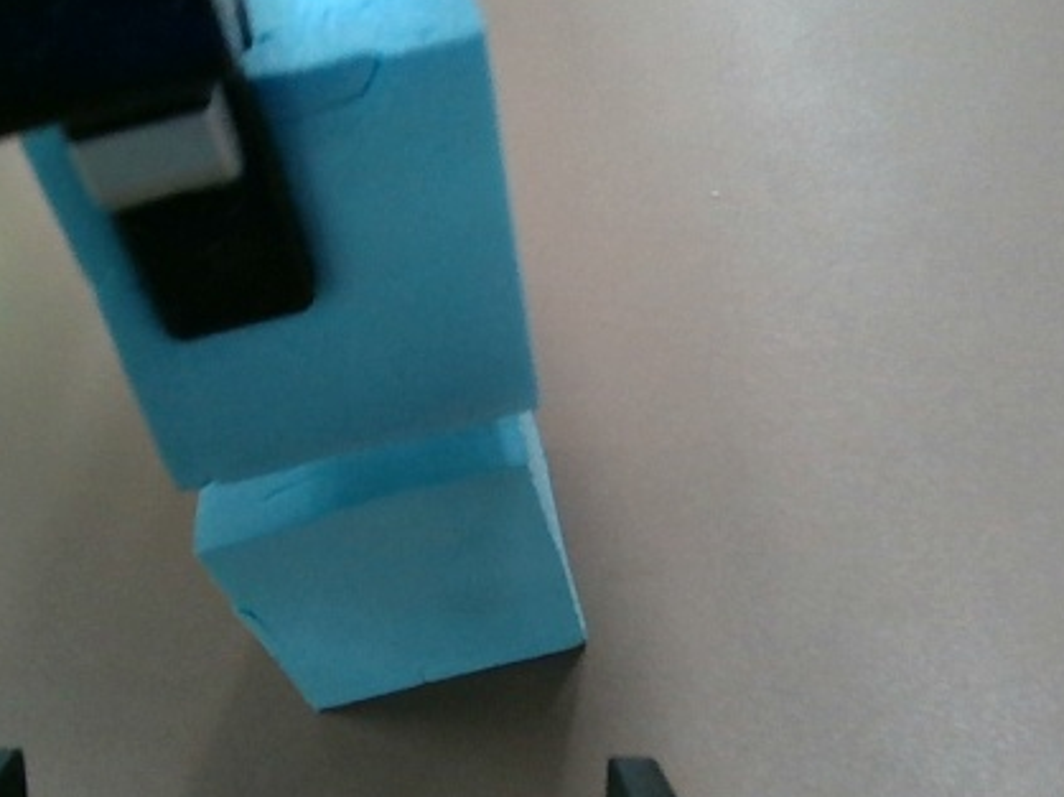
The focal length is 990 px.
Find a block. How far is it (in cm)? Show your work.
Position in the image: (388, 569)
Endpoints: (233, 605), (558, 530)
Size in the image = √((558 − 233)² + (605 − 530)²) = 334 px
True size ≈ 6.3 cm
Distance = focal length × true size ÷ size in the image = 990 × 6.3 ÷ 334 = 18.7 cm
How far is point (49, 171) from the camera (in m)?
0.114
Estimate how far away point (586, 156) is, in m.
0.333
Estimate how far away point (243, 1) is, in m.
0.114
